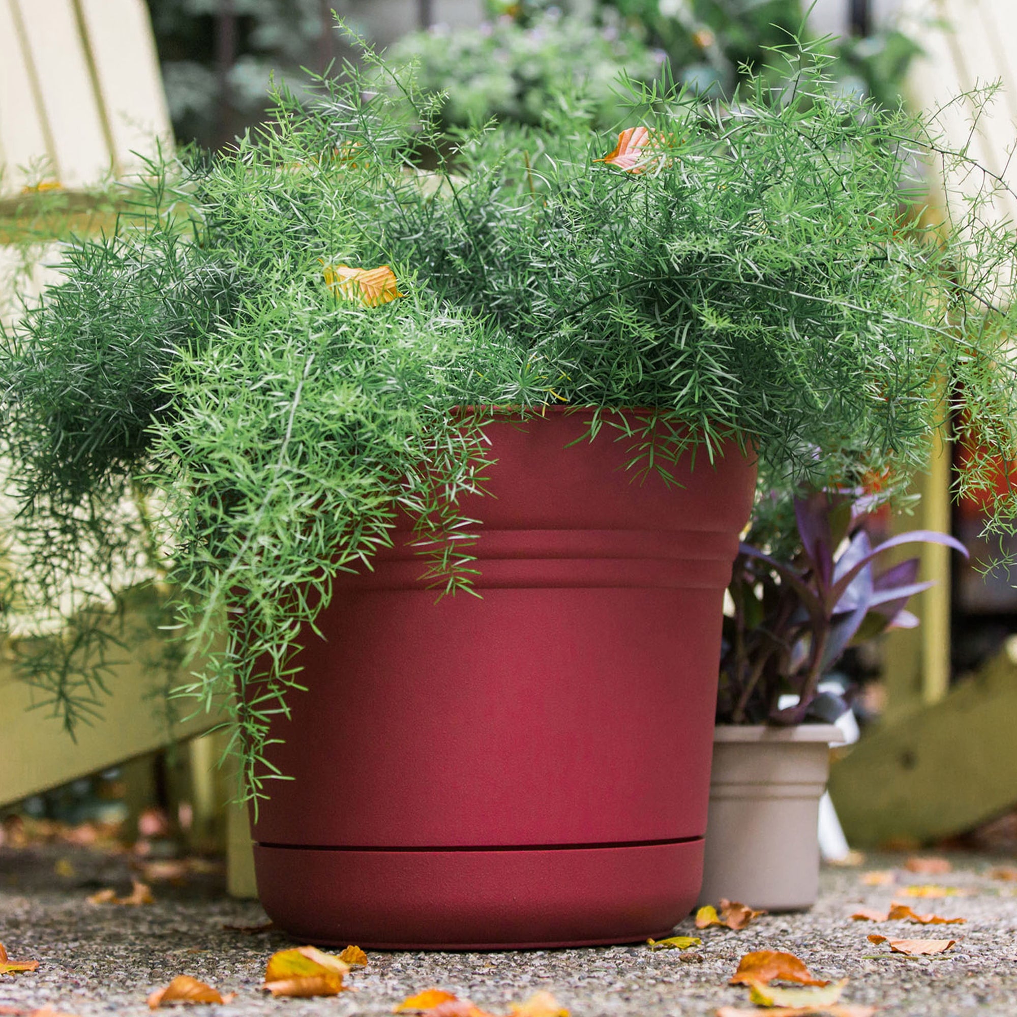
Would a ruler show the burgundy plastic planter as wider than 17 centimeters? yes
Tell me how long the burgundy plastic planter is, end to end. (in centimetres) approx. 42 centimeters
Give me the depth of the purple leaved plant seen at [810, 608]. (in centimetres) approx. 129 centimeters
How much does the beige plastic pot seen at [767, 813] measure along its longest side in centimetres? approx. 14 centimeters
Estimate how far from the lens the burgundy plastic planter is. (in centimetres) approx. 109 centimeters
